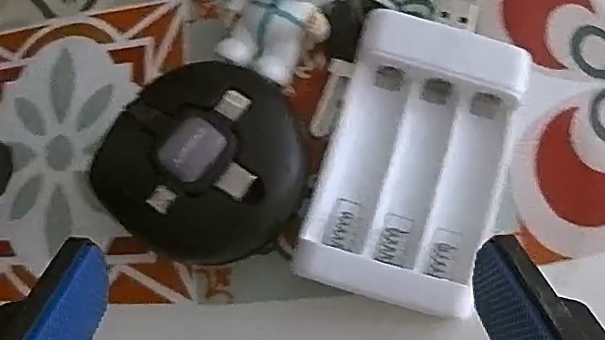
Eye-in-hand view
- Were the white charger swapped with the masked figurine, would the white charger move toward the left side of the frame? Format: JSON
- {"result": "yes"}
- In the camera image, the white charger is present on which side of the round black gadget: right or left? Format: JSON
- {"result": "right"}
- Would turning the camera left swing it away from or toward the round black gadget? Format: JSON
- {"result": "toward"}
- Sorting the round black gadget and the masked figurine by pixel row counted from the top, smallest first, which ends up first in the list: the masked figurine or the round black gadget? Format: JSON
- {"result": "the masked figurine"}
